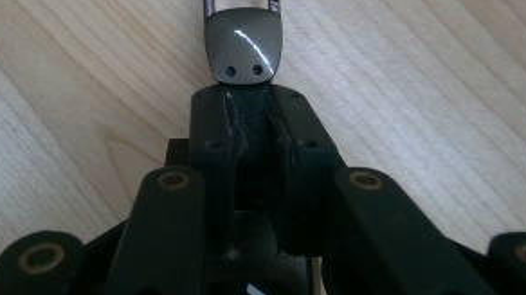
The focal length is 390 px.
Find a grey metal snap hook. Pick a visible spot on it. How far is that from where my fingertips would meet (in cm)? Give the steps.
Where the fingertips would meet: at (242, 117), depth ≈ 11.2 cm
Grey metal snap hook: at (242, 29), depth ≈ 8.5 cm
Forward = object depth - fingertip depth = 8.5 - 11.2 = -2.7 cm
Right of the fingertips ≈ -0.2 cm
Down from the fingertips ≈ -2.1 cm
Total distance = √(forward² + right² + down²) = √((-2.7)² + (-0.2)² + (-2.1)²) = 3.4 cm
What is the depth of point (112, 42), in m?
0.12
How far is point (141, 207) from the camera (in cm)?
6.1
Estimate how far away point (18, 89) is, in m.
0.12
